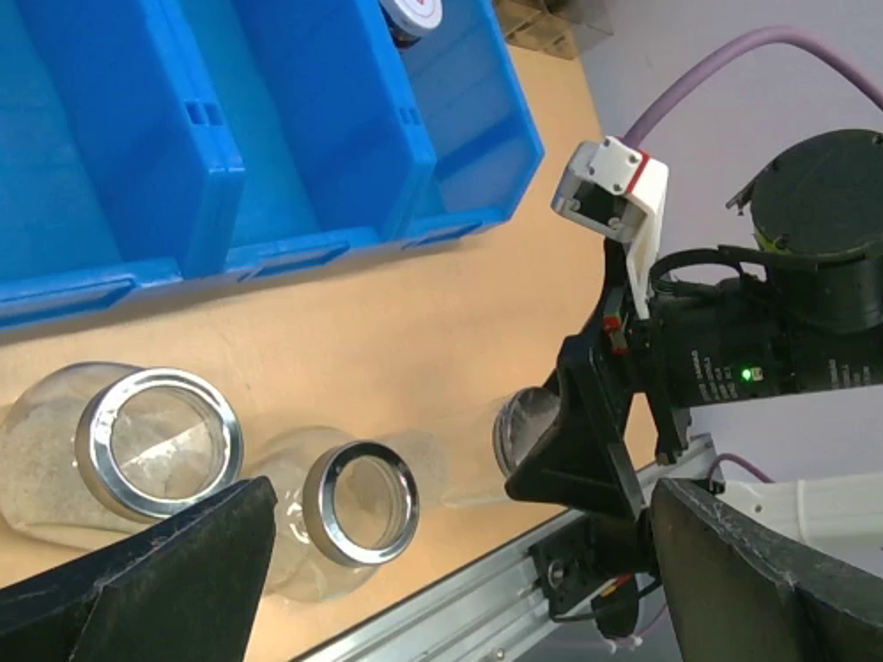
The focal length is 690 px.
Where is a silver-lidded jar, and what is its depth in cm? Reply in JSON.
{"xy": [108, 446], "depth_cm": 28.5}
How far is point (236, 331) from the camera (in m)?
0.449
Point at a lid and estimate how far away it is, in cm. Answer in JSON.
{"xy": [160, 446], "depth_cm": 30.2}
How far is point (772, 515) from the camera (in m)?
0.558
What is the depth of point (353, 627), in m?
0.481
